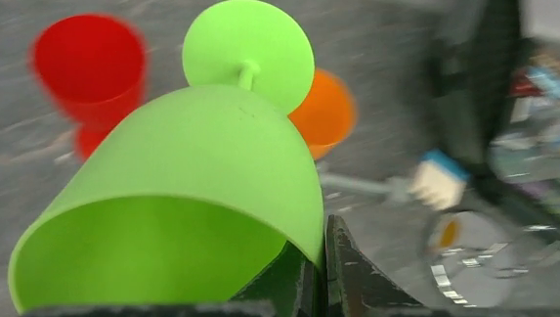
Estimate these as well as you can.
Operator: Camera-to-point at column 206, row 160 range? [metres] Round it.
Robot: 0.11
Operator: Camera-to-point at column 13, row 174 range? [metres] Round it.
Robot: 0.47
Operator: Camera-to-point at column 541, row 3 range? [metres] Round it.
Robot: 0.75
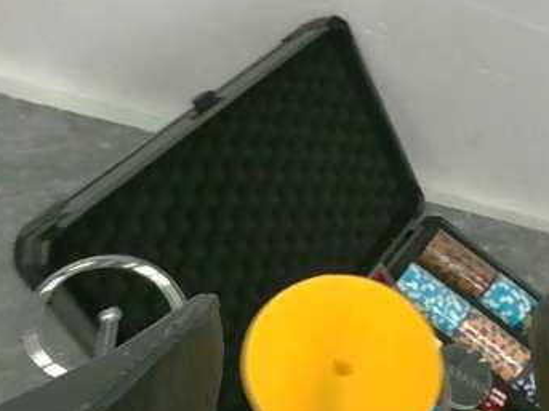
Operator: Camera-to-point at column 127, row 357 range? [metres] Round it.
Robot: 0.11
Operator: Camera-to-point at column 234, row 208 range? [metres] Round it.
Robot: 0.54
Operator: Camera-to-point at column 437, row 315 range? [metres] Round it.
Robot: 0.60
